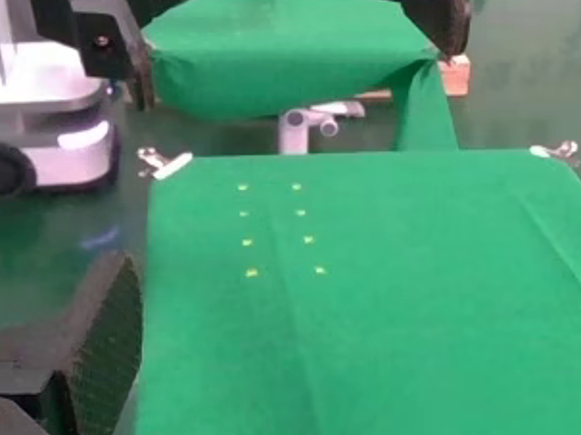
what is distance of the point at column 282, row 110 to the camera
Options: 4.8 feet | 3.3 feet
4.8 feet
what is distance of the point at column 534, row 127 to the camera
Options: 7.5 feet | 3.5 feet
7.5 feet
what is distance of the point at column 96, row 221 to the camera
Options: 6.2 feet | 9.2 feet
6.2 feet
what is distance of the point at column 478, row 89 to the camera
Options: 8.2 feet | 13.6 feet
8.2 feet
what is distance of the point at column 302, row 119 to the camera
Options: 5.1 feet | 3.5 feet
5.1 feet
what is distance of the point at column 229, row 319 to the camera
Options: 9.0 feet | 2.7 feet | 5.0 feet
2.7 feet
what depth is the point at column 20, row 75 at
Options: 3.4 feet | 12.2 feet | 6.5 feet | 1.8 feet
6.5 feet
